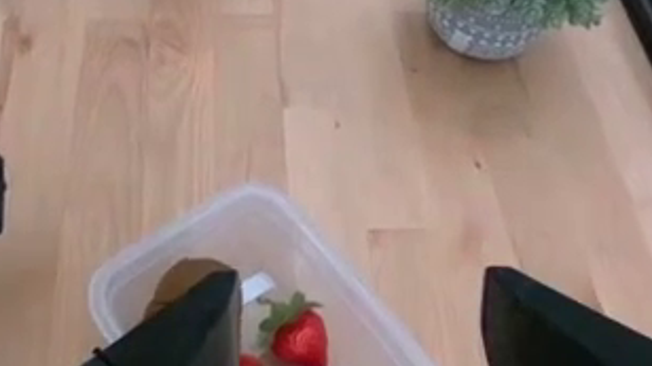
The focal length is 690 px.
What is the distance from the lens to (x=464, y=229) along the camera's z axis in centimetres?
44.9

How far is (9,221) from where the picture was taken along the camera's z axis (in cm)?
40.4

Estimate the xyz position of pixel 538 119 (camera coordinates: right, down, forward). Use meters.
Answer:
(0.155, -0.047, 0.511)

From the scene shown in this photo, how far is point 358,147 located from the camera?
1.549 feet

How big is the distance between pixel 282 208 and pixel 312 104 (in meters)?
0.127

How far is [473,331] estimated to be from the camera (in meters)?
0.412

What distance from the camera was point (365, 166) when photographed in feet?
1.522

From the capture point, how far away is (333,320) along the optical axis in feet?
1.254

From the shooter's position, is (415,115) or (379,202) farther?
(415,115)

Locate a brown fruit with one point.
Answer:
(180, 276)

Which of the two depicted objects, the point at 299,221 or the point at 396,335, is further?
the point at 299,221

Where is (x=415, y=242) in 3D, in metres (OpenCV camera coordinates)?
(0.056, 0.038, 0.438)

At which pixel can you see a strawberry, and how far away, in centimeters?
[295,333], 36.3 centimeters

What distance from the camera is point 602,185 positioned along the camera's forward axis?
0.486 metres

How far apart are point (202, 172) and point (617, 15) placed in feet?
1.246

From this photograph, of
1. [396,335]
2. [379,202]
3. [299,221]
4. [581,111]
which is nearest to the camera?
[396,335]

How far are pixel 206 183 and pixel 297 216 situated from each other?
86mm

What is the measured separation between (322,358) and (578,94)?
11.78 inches

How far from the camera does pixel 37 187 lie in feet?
1.374
